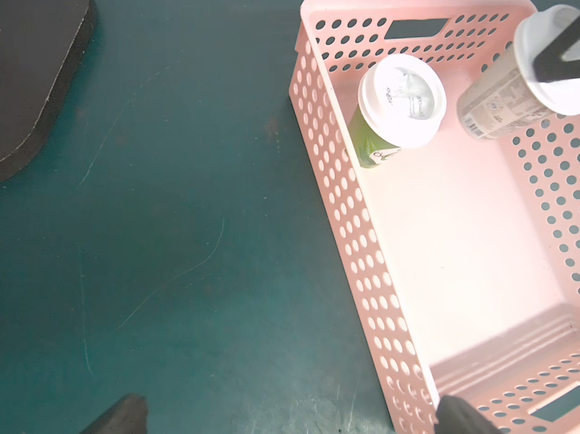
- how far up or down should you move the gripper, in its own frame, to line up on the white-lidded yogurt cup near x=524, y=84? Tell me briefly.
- Looks like 3.3 in up.
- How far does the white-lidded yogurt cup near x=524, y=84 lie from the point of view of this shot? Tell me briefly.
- 7.8 in.
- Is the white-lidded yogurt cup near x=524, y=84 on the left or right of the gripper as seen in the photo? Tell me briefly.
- Going by the photo, right.
